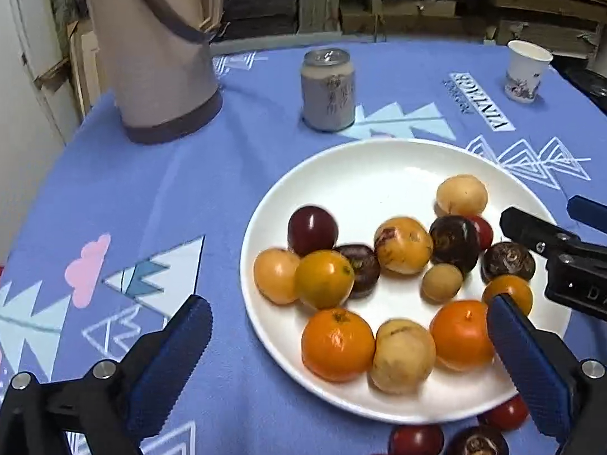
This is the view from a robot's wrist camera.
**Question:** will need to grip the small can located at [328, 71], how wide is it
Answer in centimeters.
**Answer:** 6.1 cm.

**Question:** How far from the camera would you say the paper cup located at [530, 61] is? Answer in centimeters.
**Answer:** 42.2 cm.

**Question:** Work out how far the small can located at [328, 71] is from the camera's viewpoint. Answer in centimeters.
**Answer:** 35.8 cm.

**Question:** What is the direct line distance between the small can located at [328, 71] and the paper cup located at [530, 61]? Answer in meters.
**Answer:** 0.301 m.

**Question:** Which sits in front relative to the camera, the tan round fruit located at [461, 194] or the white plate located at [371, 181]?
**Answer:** The tan round fruit.

